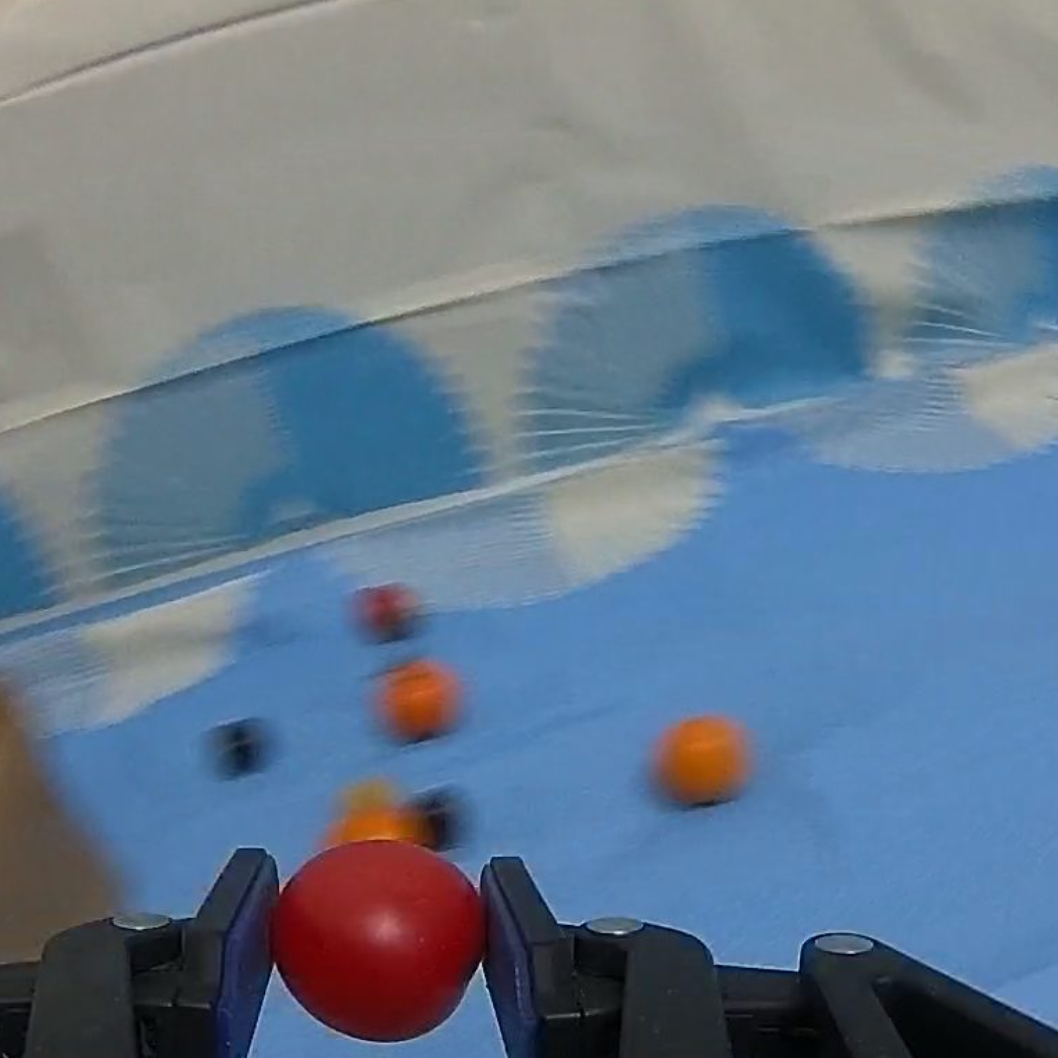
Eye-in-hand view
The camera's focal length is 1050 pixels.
If I'm facing the camera, should I look to my right or left of the small round orange tangerine at pixel [704, 750] to find the red fruit at pixel [379, 925]? -> right
A point one quarter of the way from the small round orange tangerine at pixel [704, 750] toward the red fruit at pixel [379, 925] lies on which side of the small round orange tangerine at pixel [704, 750], right or left? -> left
